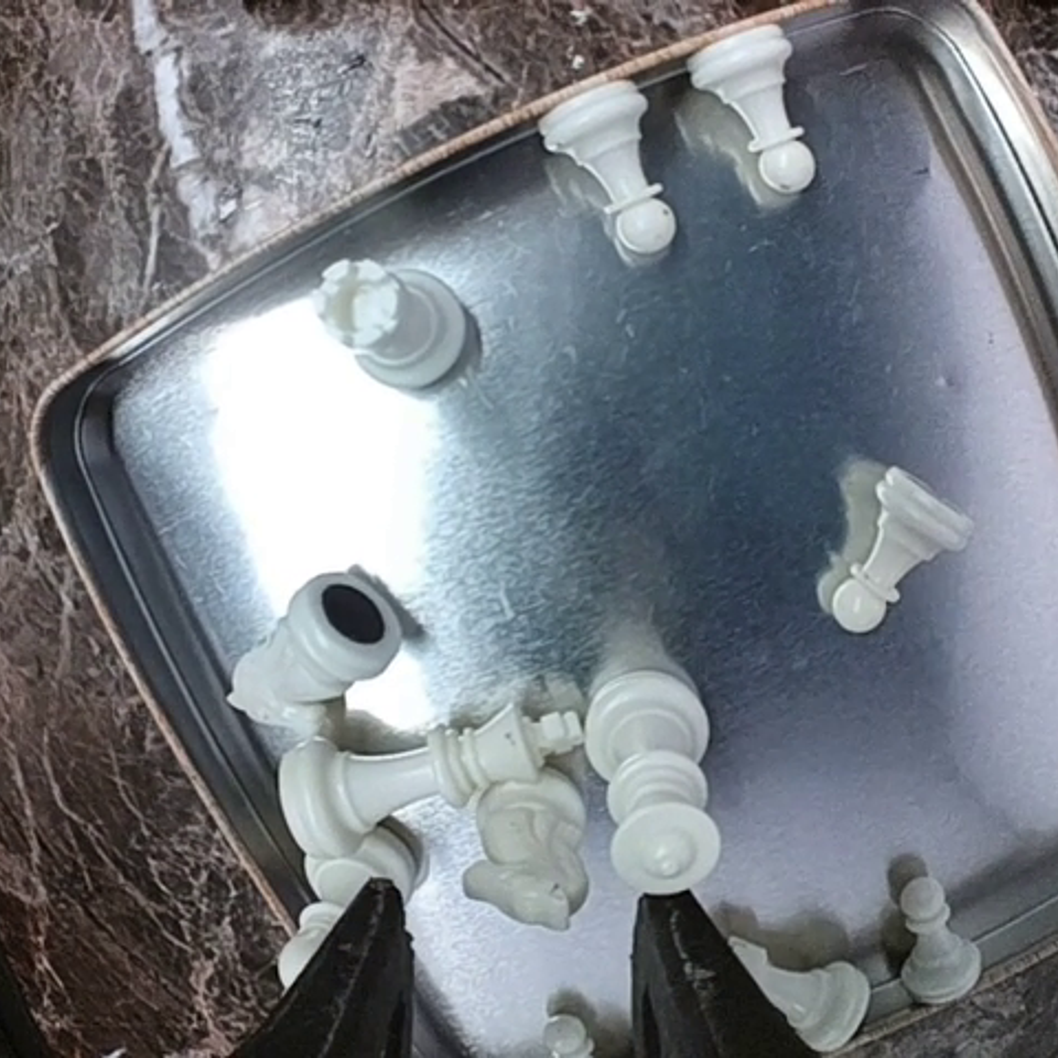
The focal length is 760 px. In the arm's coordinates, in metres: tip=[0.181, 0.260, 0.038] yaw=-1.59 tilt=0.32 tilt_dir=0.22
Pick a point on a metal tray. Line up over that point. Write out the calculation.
Metal tray: pixel (635, 452)
Going straight down, the gripper lands at: (522, 910)
Offset right in the image ≈ 0.015 m
Offset up in the image ≈ 0.060 m
Image right, in the arm's axes = (cos(yaw), sin(yaw)) = (cos(-1.59), sin(-1.59)) = (-0.019, -1.000)
Image up, in the arm's axes = (-sin(yaw), cos(yaw)) = (1.000, -0.019)
Move = offset right × image right + offset up × image up = 0.015 × (-0.019, -1.000) + 0.060 × (1.000, -0.019) = (0.060, -0.016) m
Target = tip + move = (0.181, 0.260) + (0.060, -0.016) = (0.241, 0.244) m
Distance to move = √(0.060² + (-0.016)²) = 0.062 m
Lined up before moving (within 0.02 m)? 0.062 ≥ 0.02, so no
